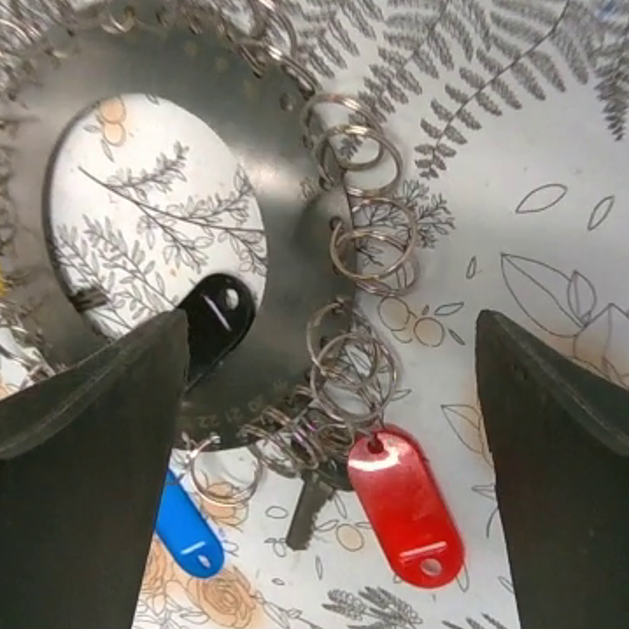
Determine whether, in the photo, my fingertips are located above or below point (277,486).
The fingertips appear above point (277,486) in the photo.
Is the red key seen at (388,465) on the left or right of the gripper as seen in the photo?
Measured against the claw, the red key seen at (388,465) lies right.
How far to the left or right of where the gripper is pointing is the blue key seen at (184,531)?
Measured sideways from the fingers, the position of the blue key seen at (184,531) is 5.1 cm to the left.
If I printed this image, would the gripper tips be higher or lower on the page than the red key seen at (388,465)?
In the image, the gripper tips appear higher than the red key seen at (388,465).
